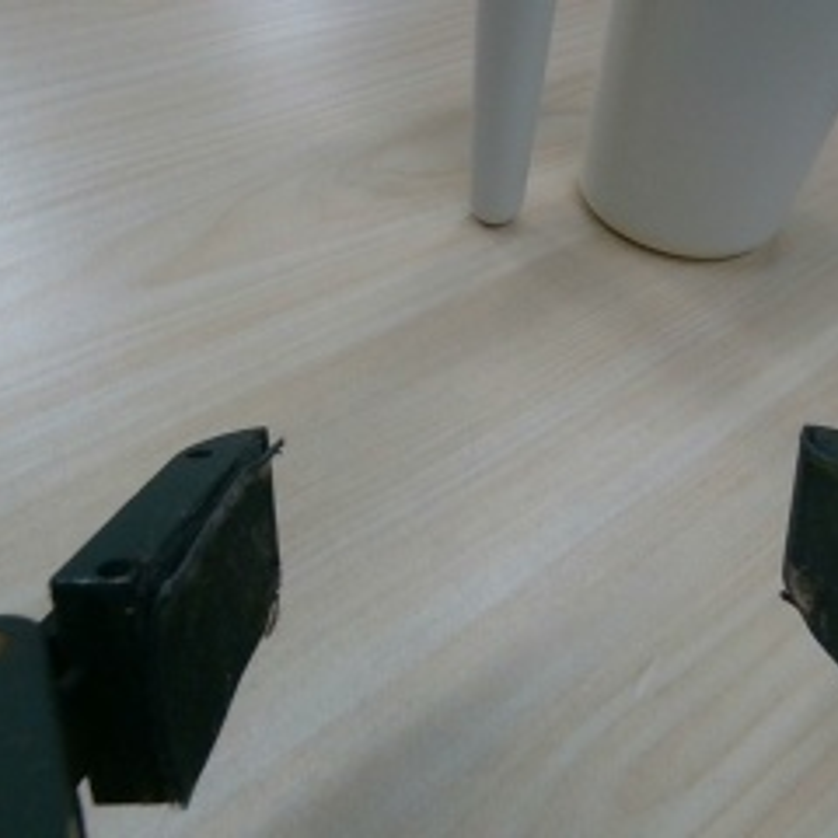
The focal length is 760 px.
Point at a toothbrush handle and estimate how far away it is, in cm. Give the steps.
Position in the image: (497, 43)
Endpoints: (476, 108), (535, 114)
Span in pixels = √((535 - 476)² + (114 - 108)²) = 59 px
Physical span ≈ 1.6 cm
Depth = focal length · physical span / span in pixels = 760 · 1.6 / 59 = 20.6 cm
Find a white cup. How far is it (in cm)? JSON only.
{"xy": [728, 78], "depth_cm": 19.5}
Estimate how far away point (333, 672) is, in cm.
14.4
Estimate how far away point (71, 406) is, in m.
0.178
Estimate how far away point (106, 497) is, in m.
0.164
